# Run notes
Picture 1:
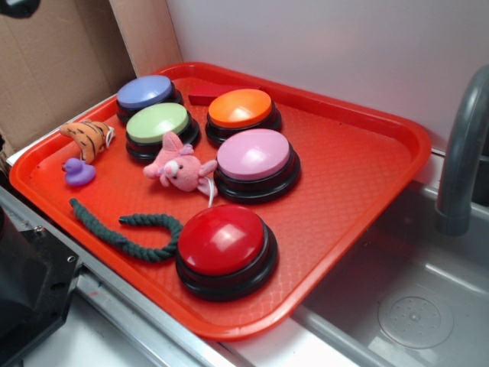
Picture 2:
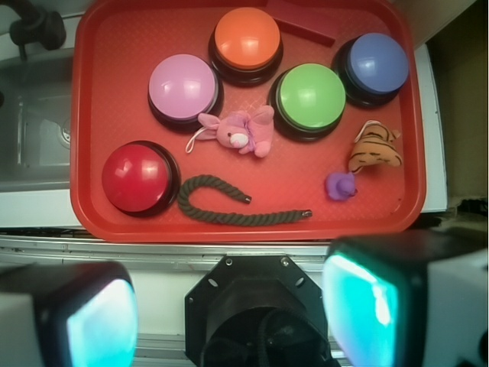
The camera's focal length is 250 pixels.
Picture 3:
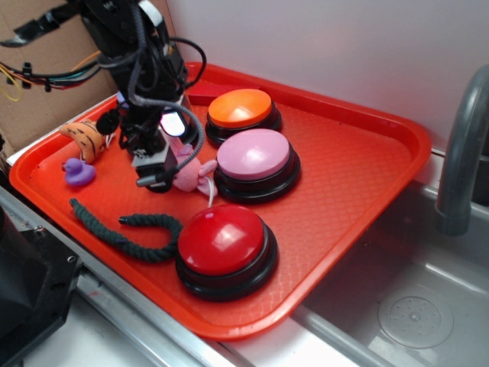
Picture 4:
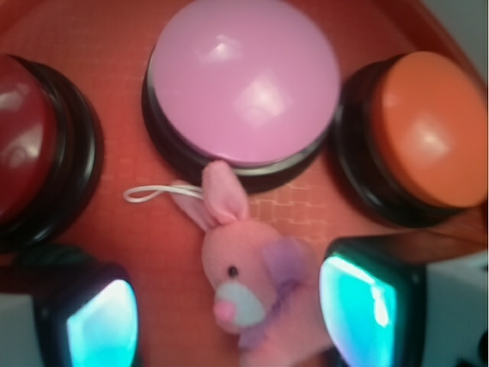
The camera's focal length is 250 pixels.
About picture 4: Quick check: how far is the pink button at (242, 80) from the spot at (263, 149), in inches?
Around 1.0 inches.
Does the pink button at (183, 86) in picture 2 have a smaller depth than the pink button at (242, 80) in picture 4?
No.
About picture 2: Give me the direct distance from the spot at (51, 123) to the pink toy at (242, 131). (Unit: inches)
Around 9.5 inches.
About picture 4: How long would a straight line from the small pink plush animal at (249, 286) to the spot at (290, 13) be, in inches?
Around 4.0 inches.
